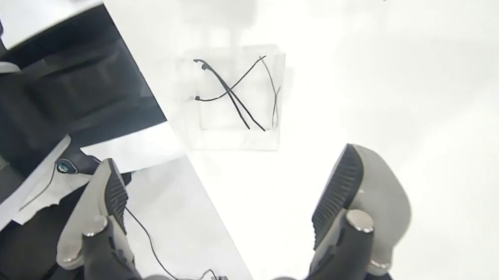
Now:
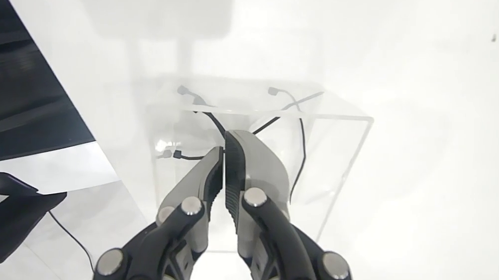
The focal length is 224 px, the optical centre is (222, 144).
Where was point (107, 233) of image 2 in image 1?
[162, 217]
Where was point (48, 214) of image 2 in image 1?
hidden
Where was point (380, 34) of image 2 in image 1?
[304, 8]
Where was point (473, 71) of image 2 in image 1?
[376, 21]
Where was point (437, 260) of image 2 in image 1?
[410, 182]
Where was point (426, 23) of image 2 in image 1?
out of view
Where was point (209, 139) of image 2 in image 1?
[216, 87]
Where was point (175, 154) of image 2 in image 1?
[196, 98]
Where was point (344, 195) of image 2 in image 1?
[312, 123]
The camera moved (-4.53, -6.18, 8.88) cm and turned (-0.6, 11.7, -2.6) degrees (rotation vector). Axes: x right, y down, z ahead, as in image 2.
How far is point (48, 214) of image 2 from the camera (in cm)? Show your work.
In image 1: hidden, so can't triangulate
Estimated depth ≈ 107.9 cm
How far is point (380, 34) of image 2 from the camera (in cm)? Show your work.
In image 1: (304, 8)
Lens distortion: small
Corrected for the turn = (304, 8) rotated by (0.6, -11.7, 2.6) degrees = (261, 15)
Parallax in x = 261 - 380 = -119 px
Pixels from centre = 261 - 222 = 39 px
Depth = (focal length * move right - pixels from centre * move ahead) / parallax = (224 * (-4.53) - 39 * 8.88) / (-119) = (-1014.72 - 346.32) / (-119) = -1361.04 / (-119) = 11.4 cm
